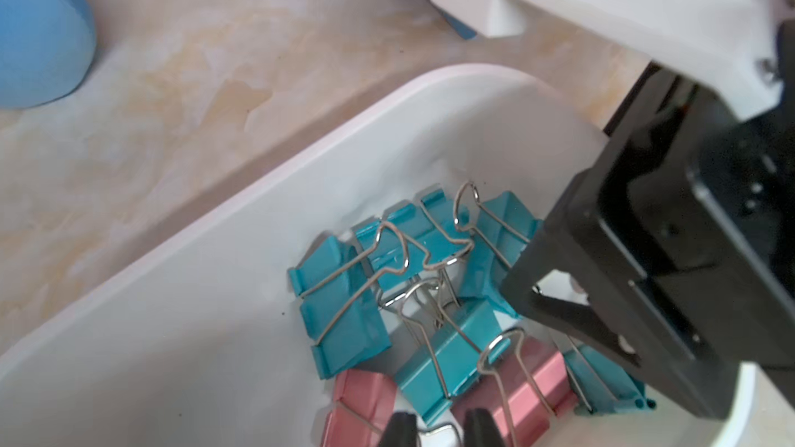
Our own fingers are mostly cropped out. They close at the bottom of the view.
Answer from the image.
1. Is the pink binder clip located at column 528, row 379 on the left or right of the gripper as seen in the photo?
Right, judging by the image.
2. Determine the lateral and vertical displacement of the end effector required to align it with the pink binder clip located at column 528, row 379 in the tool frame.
The gripper should go 3.8 cm right and 3.6 cm down.
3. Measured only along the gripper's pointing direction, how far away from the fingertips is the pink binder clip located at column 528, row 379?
4.8 cm ahead.
